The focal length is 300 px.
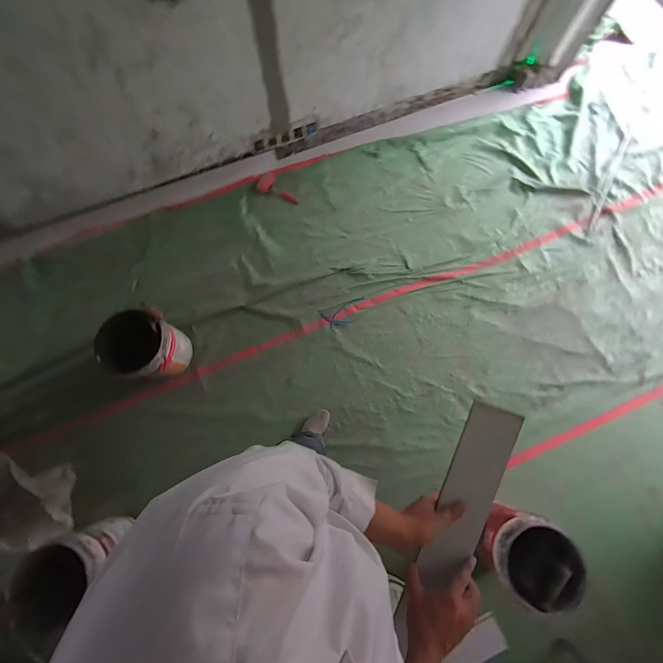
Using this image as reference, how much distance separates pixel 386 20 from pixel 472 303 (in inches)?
61.26

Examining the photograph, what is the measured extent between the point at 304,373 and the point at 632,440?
6.214 ft

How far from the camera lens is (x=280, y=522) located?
19.1 centimetres

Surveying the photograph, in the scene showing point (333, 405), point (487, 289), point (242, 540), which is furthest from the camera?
point (487, 289)

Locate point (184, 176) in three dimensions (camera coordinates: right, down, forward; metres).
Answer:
(-0.900, -0.952, 1.817)

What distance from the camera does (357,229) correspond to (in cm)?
189.9

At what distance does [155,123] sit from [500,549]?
99.01 inches

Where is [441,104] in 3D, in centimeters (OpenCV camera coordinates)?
(78.7, -161.8, 211.5)

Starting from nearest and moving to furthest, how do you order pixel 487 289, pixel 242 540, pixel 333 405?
pixel 242 540 → pixel 333 405 → pixel 487 289

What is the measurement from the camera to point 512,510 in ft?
4.652

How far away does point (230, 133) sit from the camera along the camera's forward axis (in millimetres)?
1707

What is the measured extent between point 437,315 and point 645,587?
1.814 metres

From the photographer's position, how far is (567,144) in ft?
6.539

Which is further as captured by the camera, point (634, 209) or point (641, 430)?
point (634, 209)

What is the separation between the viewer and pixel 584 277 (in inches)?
71.08

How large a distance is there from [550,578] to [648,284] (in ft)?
5.896

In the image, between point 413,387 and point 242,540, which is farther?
point 413,387

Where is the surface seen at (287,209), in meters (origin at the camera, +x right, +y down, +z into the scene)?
(-0.290, -0.798, 1.946)

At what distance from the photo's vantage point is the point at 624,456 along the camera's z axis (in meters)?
1.674

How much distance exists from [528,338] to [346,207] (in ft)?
4.516

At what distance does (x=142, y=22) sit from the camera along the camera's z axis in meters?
1.135

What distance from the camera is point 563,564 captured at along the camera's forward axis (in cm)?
113.5

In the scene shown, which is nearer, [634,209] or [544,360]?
[544,360]
